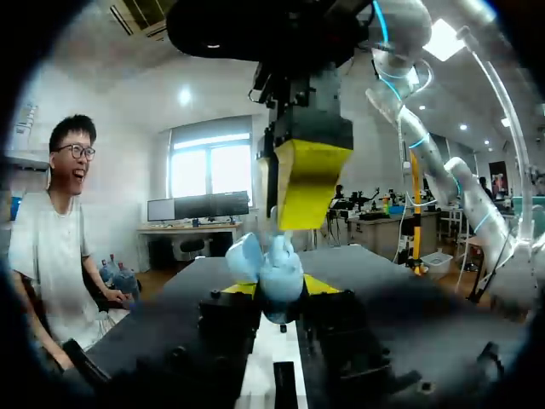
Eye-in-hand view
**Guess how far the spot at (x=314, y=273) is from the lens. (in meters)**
About 0.47 metres.

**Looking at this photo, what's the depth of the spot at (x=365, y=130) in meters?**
About 2.67 metres.

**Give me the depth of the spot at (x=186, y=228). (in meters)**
About 2.04 metres.

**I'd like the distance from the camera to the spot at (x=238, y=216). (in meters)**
About 2.47 metres.

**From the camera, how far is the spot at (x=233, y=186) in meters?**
About 2.81 metres.

